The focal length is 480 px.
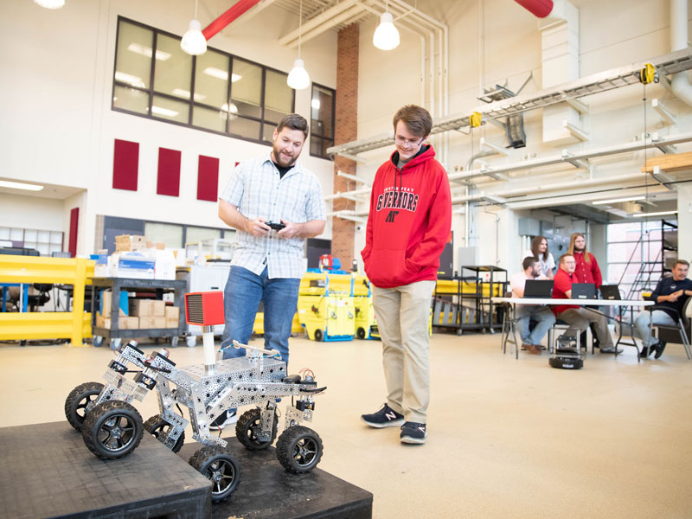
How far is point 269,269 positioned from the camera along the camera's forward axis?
206 centimetres

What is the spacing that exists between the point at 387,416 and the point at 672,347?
6264 mm

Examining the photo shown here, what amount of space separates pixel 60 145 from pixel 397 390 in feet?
31.8

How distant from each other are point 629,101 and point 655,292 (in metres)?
4.19

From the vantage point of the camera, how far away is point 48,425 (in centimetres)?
131

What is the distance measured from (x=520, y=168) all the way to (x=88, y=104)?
8734 millimetres

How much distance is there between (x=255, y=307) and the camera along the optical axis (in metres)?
2.08

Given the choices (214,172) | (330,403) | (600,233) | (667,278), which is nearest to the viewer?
(330,403)

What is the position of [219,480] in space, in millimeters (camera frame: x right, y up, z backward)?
(-287, -501, -1094)

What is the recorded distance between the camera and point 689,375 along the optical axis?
4143 millimetres

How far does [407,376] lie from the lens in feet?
7.01

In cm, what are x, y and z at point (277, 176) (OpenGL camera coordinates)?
(-31, 37, -215)

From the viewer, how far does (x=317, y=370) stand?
3.93m

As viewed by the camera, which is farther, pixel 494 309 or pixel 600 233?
pixel 600 233

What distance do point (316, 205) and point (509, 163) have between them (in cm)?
857

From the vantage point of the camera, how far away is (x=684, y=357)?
18.3ft

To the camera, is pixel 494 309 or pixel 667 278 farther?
pixel 494 309

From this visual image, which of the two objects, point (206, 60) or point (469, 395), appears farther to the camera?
point (206, 60)

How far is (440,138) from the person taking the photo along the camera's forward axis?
11.3m

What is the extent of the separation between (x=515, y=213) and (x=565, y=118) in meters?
2.34

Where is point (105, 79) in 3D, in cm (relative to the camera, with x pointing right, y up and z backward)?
(-501, 377, -1007)

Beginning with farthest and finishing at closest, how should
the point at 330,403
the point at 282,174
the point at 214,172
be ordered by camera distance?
the point at 214,172 > the point at 330,403 > the point at 282,174

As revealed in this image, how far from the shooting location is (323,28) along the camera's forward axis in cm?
1150
